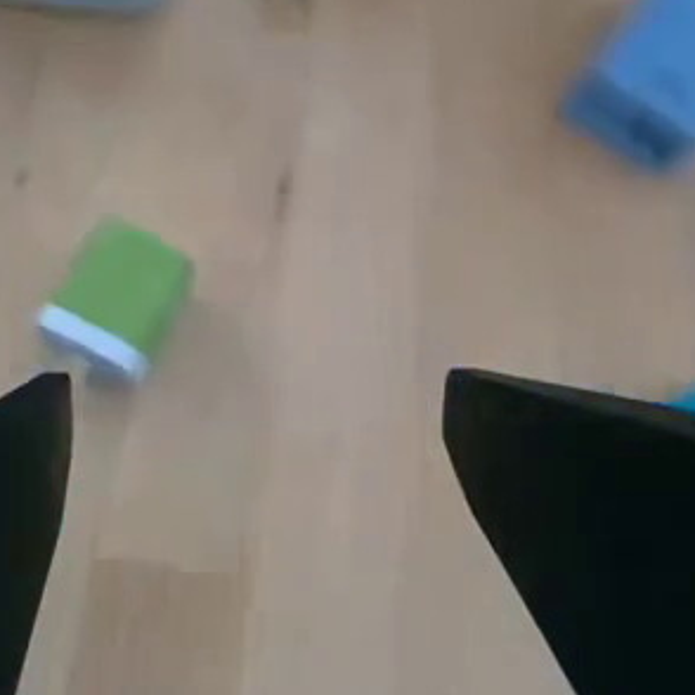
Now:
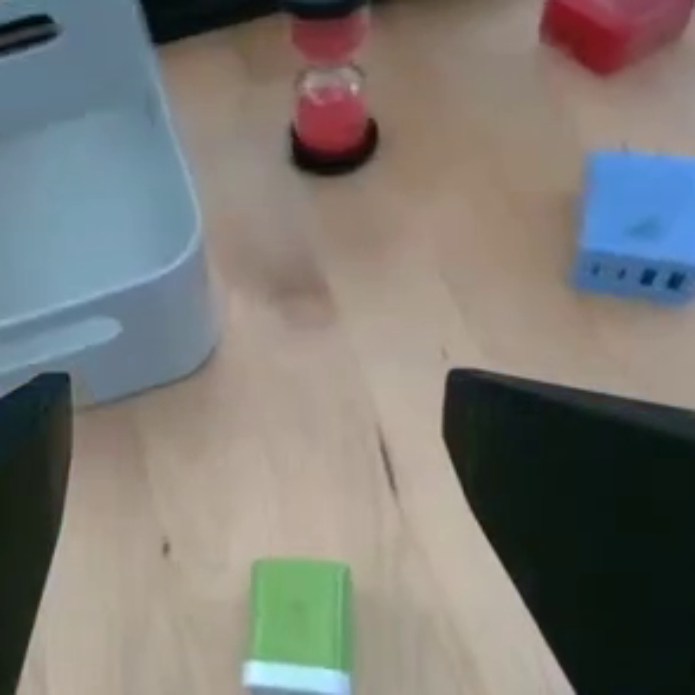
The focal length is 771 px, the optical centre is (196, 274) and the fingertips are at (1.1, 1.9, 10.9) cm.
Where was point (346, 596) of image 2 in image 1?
[178, 289]
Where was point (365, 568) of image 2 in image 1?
[213, 276]
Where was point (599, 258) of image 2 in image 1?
[600, 87]
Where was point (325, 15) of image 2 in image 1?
out of view
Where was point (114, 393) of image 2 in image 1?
out of view
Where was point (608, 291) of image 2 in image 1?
[589, 129]
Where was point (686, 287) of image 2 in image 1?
[667, 154]
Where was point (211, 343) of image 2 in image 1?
out of view
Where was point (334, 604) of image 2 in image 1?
[163, 290]
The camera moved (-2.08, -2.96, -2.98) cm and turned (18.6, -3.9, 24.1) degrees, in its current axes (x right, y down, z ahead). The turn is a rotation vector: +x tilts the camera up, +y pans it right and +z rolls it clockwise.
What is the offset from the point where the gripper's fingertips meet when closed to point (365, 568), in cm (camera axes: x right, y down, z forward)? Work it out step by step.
In image 1: (213, 276)
Lens distortion: small
Corrected for the turn = (213, 276) rotated by (-18.6, 3.9, -24.1) degrees = (320, 509)
Parallax in y = 509 − 568 = -59 px
Pixels from centre = 509 − 274 = 235 px
Depth = (focal length × move down − pixels from centre × move ahead) ÷ parallax = (771 × (-2.96) − 235 × (-2.98)) ÷ (-59) = (-2282.16 − (-700.3)) ÷ (-59) = -1581.86 ÷ (-59) = 26.8 cm
Right of the camera = (x − centre x) × depth ÷ focal length = (365 − 196) × 26.8 ÷ 771 = 5.9 cm
Down from the camera = (y − centre y) × depth ÷ focal length = (568 − 274) × 26.8 ÷ 771 = 10.2 cm
From the fingertips = (right, down, depth) − fingertips = (5.9, 10.2, 26.8) − (1.1, 1.9, 10.9) = (4.8, 8.3, 15.9) cm
Between the fingers? no
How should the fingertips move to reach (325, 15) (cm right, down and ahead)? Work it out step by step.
In image 1: out of view, so can't triangulate
Depth ≈ 30.6 cm
Right of the camera = (x − centre x) × depth ÷ focal length = (325 − 196) × 30.6 ÷ 771 = 5.1 cm
Down from the camera = (y − centre y) × depth ÷ focal length = (15 − 274) × 30.6 ÷ 771 = -10.3 cm
From the fingertips = (right, down, depth) − fingertips = (5.1, -10.3, 30.6) − (1.1, 1.9, 10.9) = (4.0, -12.2, 19.7) cm
Between the fingers? no
